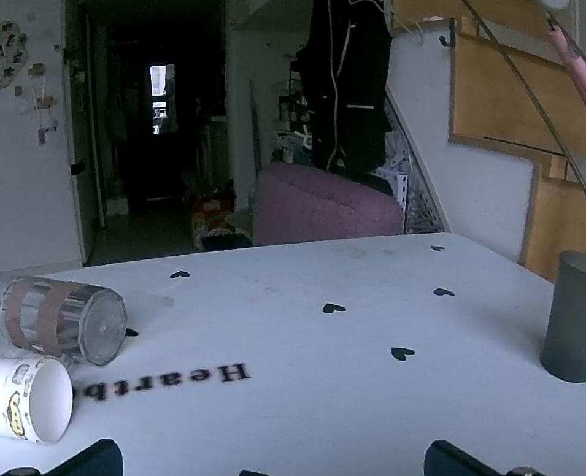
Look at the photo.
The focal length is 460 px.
Prompt: In this picture, how far from the camera is pixel (95, 326)?
Response: Approximately 14.8 inches

Prompt: How far from pixel (180, 300) is pixel (240, 160)?
Response: Approximately 97.5 inches

Prompt: closer one? pixel (579, 360) / pixel (180, 300)
Response: Pixel (579, 360)

